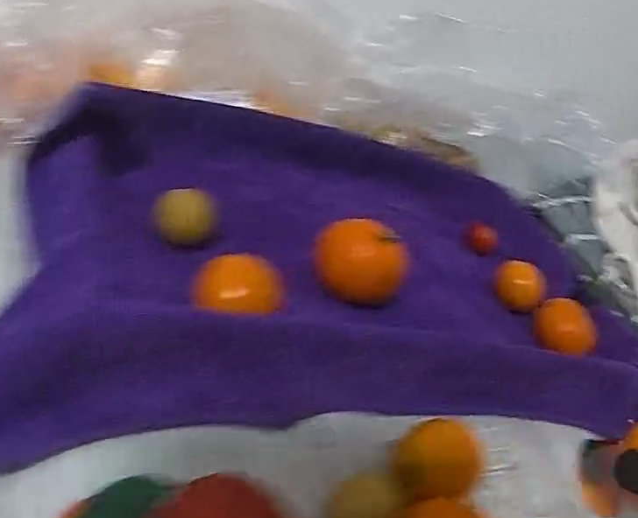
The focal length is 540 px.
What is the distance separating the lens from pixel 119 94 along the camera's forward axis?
0.299 metres

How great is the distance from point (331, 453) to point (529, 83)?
20.49 inches

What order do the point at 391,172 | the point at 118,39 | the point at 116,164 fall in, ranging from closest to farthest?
the point at 116,164 < the point at 118,39 < the point at 391,172

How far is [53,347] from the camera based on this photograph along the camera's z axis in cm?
13.7

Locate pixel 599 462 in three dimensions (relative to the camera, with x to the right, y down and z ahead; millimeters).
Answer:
(161, 96, 257)

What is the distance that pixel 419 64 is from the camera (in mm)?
430

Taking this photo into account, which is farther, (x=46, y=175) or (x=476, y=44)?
(x=476, y=44)

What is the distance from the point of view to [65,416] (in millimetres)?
142

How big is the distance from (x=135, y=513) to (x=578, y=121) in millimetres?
515

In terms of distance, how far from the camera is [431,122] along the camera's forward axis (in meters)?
0.436

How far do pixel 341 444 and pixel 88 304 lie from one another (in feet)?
0.337

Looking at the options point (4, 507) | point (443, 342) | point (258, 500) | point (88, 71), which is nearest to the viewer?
point (4, 507)

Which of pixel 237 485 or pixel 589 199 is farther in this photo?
pixel 589 199

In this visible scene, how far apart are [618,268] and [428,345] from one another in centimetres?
31.9

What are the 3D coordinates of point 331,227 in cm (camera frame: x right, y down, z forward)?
(0.6, -1.5, 25.5)

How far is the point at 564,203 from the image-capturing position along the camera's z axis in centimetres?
48.3

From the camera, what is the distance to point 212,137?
1.090ft

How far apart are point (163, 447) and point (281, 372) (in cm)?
4.6

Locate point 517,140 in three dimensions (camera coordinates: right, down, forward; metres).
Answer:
(0.169, -0.107, 0.430)

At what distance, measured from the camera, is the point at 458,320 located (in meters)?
0.291

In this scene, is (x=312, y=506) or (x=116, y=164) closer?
(x=312, y=506)

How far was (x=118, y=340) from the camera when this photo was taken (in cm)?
14.7

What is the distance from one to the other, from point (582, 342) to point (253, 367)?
225 mm
